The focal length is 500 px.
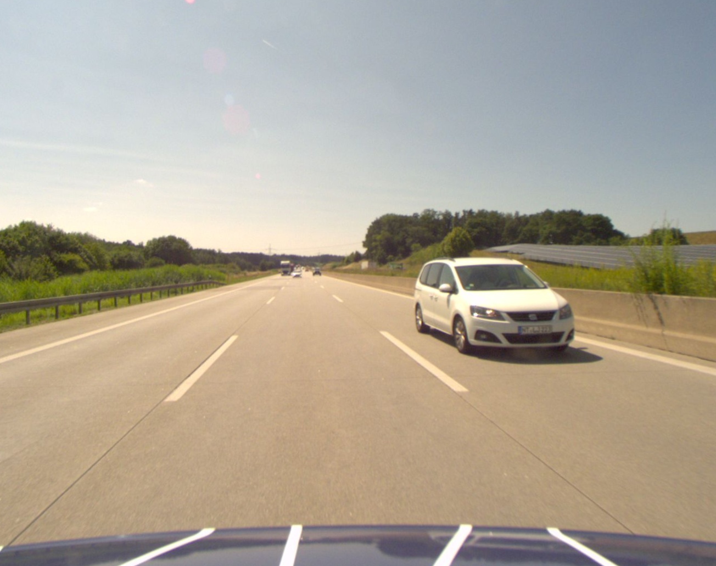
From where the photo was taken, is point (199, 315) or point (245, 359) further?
point (199, 315)

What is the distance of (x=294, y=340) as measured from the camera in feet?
38.3

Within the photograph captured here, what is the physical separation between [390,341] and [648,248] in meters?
5.48

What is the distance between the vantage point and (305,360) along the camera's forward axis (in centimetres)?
902

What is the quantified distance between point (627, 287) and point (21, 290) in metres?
23.3

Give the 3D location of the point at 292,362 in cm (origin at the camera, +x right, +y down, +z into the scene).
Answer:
(-128, 144, 895)

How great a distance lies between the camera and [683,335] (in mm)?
8898

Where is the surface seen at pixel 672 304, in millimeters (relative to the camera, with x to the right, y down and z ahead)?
(5401, 365, 9614)

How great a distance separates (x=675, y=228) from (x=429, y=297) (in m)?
5.18

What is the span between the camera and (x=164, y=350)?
10.4 metres

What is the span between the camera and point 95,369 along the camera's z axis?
830 centimetres

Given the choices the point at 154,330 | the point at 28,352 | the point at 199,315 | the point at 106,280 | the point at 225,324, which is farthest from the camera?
the point at 106,280

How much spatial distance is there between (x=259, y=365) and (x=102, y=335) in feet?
22.7

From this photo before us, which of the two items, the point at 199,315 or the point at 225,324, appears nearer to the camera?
the point at 225,324

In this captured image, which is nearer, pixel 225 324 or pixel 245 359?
pixel 245 359

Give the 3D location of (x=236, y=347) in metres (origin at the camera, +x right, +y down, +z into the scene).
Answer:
(-2.77, 1.41, 10.71)

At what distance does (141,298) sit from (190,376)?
25.7 meters

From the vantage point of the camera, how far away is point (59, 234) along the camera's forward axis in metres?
73.9

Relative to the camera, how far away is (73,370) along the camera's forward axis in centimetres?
819

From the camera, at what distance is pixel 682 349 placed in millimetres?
8803

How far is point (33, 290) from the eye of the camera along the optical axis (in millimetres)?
21732

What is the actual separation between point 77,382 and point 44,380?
2.12ft

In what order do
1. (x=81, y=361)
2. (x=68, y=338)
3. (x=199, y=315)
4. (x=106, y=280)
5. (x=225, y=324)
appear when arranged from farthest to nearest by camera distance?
1. (x=106, y=280)
2. (x=199, y=315)
3. (x=225, y=324)
4. (x=68, y=338)
5. (x=81, y=361)
